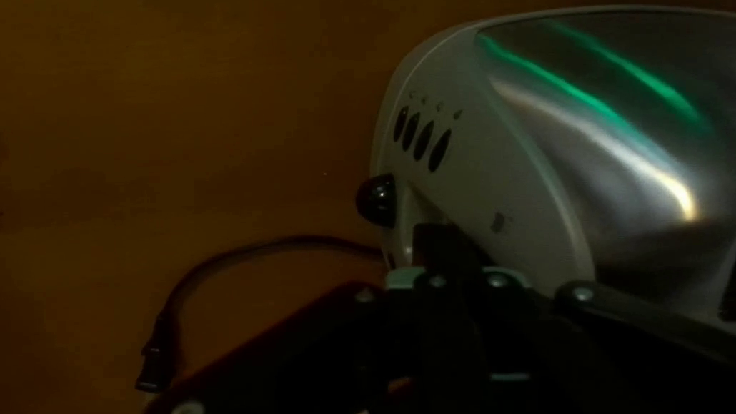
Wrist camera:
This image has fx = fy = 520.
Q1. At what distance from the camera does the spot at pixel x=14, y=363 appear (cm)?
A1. 31.3 centimeters.

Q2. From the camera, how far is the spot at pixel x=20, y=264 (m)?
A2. 0.288 meters.

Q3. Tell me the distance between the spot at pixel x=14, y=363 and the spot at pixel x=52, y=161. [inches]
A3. 5.4 inches.

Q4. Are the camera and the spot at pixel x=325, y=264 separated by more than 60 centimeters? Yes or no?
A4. No.

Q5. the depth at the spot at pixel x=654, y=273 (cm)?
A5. 13.8 centimeters.

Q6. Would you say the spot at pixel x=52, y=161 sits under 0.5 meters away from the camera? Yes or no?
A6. Yes.

